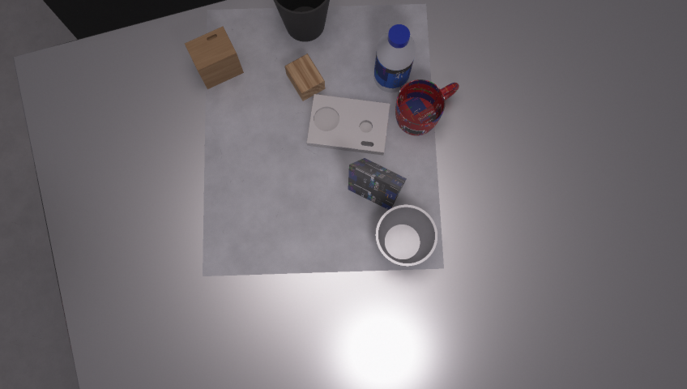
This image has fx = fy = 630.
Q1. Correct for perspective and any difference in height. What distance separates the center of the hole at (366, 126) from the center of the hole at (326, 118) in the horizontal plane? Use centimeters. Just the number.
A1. 6.2

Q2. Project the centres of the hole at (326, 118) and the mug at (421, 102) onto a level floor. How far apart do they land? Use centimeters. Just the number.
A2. 14.1

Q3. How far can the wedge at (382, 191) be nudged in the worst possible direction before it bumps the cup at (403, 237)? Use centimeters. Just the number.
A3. 0.8

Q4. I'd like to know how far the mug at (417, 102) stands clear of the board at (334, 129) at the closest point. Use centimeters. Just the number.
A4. 1.0

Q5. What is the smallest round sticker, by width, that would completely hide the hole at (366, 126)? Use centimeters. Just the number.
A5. 2.0

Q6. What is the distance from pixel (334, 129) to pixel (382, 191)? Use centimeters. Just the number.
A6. 15.4

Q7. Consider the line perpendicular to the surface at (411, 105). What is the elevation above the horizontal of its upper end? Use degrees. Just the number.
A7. 90

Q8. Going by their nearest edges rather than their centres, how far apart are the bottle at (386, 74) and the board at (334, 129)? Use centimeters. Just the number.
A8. 2.4

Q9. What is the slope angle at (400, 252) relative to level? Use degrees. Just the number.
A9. 0

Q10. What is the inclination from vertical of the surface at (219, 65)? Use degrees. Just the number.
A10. 1

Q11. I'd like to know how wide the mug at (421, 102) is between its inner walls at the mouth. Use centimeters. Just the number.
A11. 6.9

